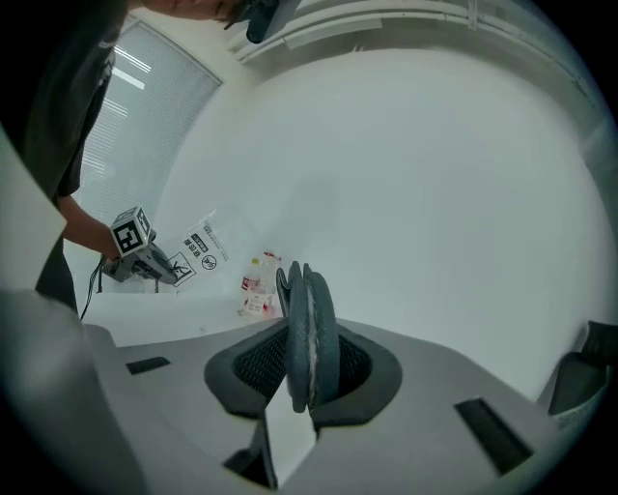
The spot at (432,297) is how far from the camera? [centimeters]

31.4 cm

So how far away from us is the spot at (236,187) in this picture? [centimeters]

67.8 cm

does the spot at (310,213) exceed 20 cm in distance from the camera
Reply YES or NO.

YES

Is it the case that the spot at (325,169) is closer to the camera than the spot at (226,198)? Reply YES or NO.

YES

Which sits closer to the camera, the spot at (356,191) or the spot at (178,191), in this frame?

the spot at (356,191)

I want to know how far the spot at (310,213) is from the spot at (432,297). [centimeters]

45.6 cm

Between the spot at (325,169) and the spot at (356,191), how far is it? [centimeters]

15.3 cm

